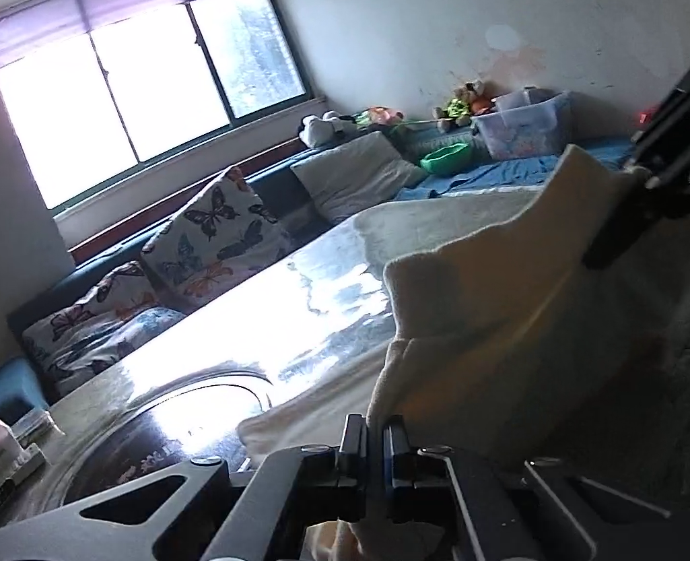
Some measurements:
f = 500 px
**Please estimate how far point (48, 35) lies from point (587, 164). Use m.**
3.266 meters

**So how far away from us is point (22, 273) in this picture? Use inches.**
74.6 inches

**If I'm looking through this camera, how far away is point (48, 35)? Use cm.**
238.0 centimeters

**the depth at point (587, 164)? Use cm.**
18.0 centimeters

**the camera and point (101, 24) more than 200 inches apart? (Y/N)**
N

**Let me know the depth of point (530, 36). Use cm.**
207.8 centimeters

